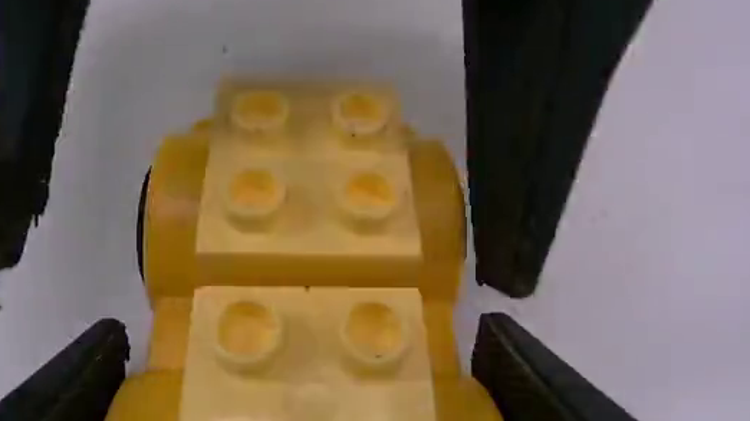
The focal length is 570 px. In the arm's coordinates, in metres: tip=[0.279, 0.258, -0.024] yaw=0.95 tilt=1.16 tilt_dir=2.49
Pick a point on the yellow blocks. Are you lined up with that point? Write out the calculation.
Yellow blocks: pixel (311, 375)
Going straight down, the gripper lands at: (309, 349)
Error right in the image: about -0.001 m
Error up in the image: about -0.012 m
Image right, in the arm's axes = (cos(yaw), sin(yaw)) = (cos(0.95), sin(0.95)) = (0.582, 0.813)
Image up, in the arm's axes = (-sin(yaw), cos(yaw)) = (-0.813, 0.582)
Move = error right * image right + error up * image up = -0.001 * (0.582, 0.813) + (-0.012) * (-0.813, 0.582) = (0.009, -0.008) m
New position = tip + move = (0.279, 0.258) + (0.009, -0.008) = (0.288, 0.250) m
Length of the move = sqrt(0.009^2 + (-0.008)^2) = 0.012 m
Lined up (within 0.02 m)? 0.012 < 0.02, so yes
